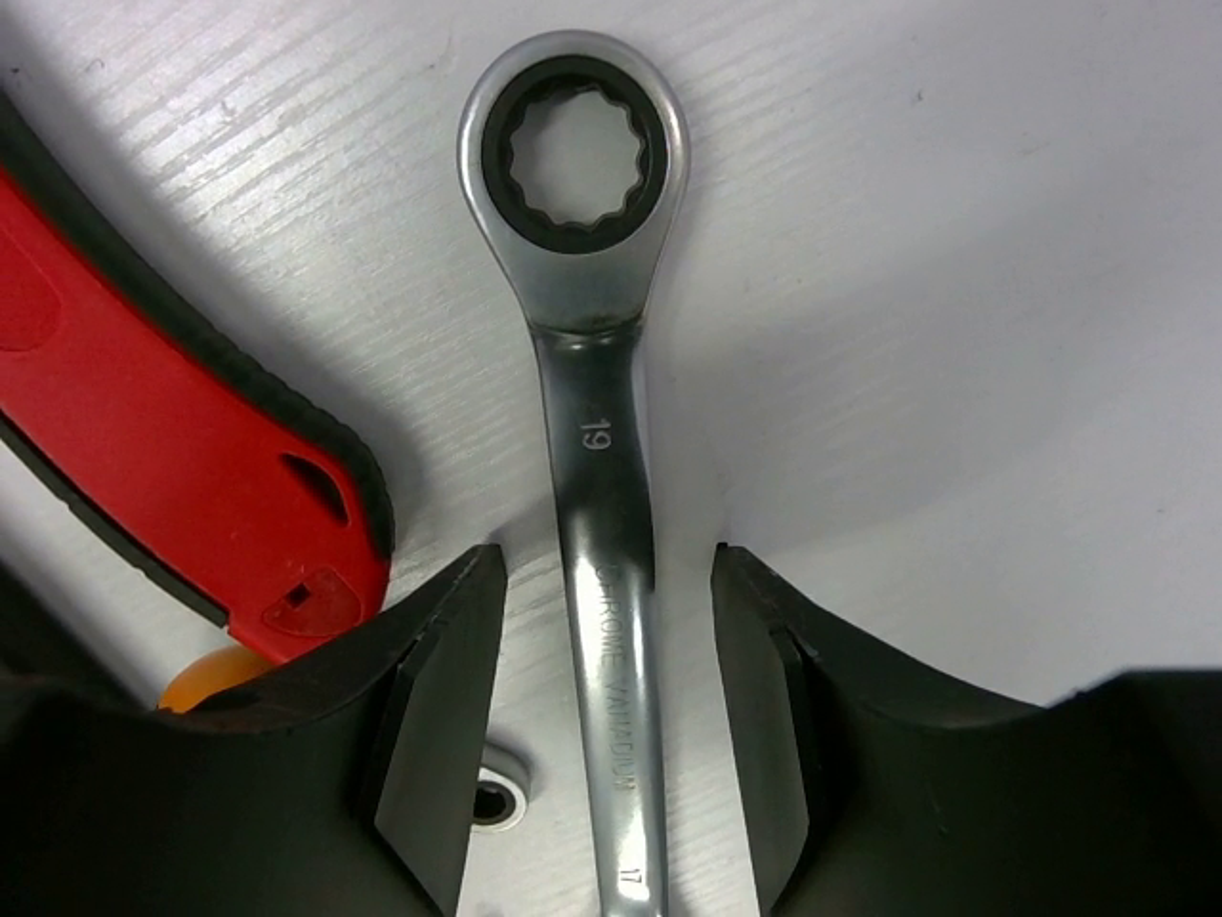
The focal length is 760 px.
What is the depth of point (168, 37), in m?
0.113
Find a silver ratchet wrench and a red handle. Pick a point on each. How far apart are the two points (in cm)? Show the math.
Silver ratchet wrench: pixel (579, 277), depth ≈ 11.6 cm
Red handle: pixel (239, 505), depth ≈ 12.2 cm
Offset in the image plane ≈ 6.6 cm
Depth offset = 12.2 − 11.6 = 0.6 cm
Distance = √(offset in the image plane² + depth offset²) = √(6.6² + 0.6²) = 6.6 cm
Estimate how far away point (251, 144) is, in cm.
11.9
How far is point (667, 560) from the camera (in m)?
0.150
